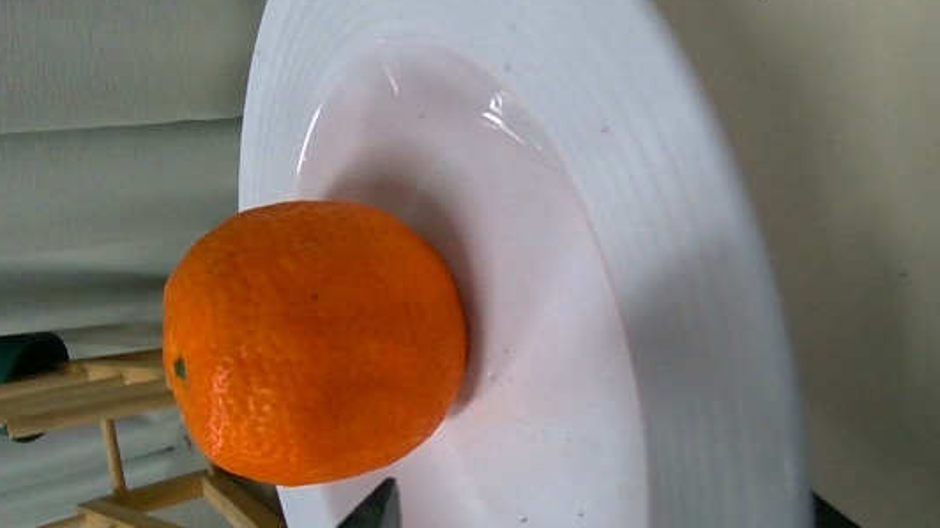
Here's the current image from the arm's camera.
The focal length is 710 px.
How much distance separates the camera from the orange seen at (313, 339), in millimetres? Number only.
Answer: 145
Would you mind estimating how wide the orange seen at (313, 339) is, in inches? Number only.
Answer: 2.6
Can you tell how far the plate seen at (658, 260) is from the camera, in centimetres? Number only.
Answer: 9.3
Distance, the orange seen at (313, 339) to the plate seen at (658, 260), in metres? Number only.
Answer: 0.081
